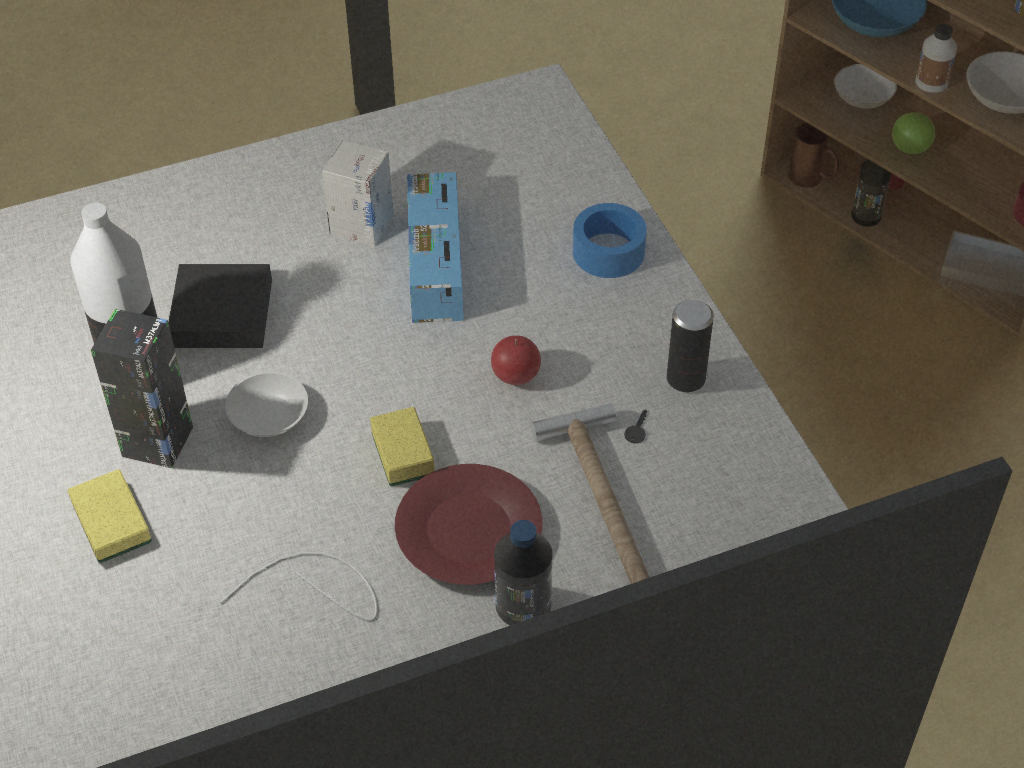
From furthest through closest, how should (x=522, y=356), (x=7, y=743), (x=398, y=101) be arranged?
(x=398, y=101) → (x=522, y=356) → (x=7, y=743)

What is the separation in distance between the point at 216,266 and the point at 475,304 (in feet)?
1.211

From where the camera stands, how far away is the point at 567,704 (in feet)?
5.791

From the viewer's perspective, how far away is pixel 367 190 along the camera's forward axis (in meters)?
2.382

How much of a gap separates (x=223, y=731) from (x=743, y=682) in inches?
24.05

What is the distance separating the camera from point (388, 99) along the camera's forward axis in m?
3.587

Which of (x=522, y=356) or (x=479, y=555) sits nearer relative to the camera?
(x=479, y=555)

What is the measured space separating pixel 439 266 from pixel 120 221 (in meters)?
0.509

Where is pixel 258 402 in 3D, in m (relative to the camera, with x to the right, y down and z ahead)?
(-0.339, 0.025, 2.274)

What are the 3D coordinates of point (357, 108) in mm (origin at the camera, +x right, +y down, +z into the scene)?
(-330, -589, 3634)

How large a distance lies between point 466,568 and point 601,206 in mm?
628

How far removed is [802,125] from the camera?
11.223 feet

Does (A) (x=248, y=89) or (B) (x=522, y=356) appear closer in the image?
(B) (x=522, y=356)

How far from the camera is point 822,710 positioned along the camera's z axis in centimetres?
202.4

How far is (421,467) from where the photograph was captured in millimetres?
2176

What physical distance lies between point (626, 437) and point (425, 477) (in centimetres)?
27.2

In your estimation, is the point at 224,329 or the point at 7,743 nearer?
the point at 7,743

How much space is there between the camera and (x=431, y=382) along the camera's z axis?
2.301 metres

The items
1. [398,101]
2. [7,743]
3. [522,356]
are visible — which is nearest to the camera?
[7,743]

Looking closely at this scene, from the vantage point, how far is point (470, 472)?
2184mm

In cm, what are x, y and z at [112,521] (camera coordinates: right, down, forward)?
(-49.8, 17.1, 211.8)

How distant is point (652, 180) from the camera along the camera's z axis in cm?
349.5

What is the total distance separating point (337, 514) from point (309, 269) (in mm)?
437
